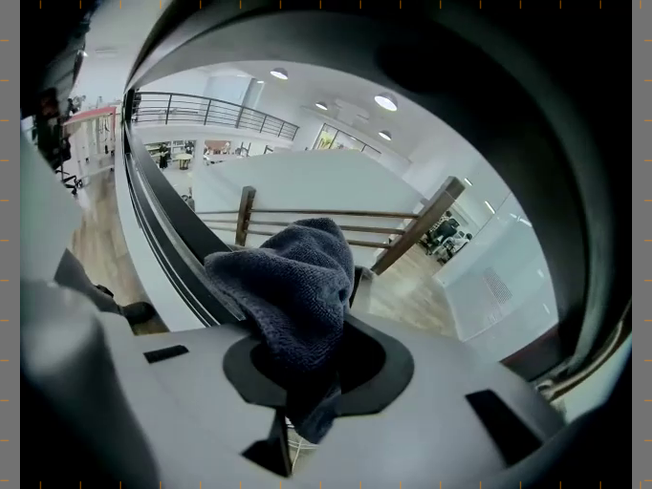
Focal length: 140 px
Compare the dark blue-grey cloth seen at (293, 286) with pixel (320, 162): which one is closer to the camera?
The dark blue-grey cloth seen at (293, 286).
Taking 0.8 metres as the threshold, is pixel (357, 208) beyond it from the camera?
Yes.
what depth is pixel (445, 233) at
3.02 metres.
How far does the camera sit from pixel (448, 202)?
1.00 metres.
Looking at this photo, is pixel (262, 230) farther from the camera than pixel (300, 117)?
No.
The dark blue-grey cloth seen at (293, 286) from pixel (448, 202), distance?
1.47 metres.
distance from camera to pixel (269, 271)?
0.08 metres.
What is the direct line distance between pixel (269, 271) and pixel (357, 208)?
1.50 metres.
